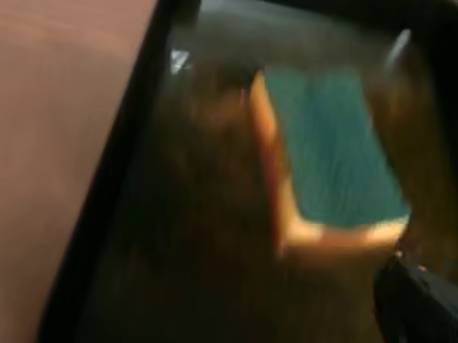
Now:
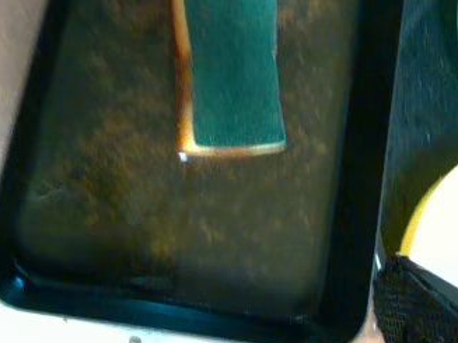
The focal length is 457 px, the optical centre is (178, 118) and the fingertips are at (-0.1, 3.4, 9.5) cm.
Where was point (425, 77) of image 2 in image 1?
out of view
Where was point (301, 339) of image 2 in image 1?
out of view
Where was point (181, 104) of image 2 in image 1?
[273, 191]
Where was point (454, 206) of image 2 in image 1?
out of view
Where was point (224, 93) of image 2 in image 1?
[323, 163]
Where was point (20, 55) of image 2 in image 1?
[93, 151]
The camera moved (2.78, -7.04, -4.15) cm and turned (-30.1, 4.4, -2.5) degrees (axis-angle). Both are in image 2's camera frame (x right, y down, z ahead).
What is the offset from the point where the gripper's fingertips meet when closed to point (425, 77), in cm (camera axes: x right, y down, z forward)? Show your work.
Same point in image 1: out of view, so can't triangulate
Depth by eye ~ 29.3 cm
Right of the camera ~ 16.0 cm
Down from the camera ~ -2.7 cm
Offset = (right, down, depth) - fingertips = (16.0, -2.7, 29.3) - (-0.1, 3.4, 9.5) = (16.1, -6.1, 19.8) cm
If I closed now, would that point be between the fingertips? no
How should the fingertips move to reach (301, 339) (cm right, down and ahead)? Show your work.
Same point in image 1: out of view, so can't triangulate
Depth by eye ~ 23.9 cm
Right of the camera ~ 6.5 cm
Down from the camera ~ 11.7 cm
Offset = (right, down, depth) - fingertips = (6.5, 11.7, 23.9) - (-0.1, 3.4, 9.5) = (6.6, 8.3, 14.4) cm
If I closed now, would that point be between the fingertips? no
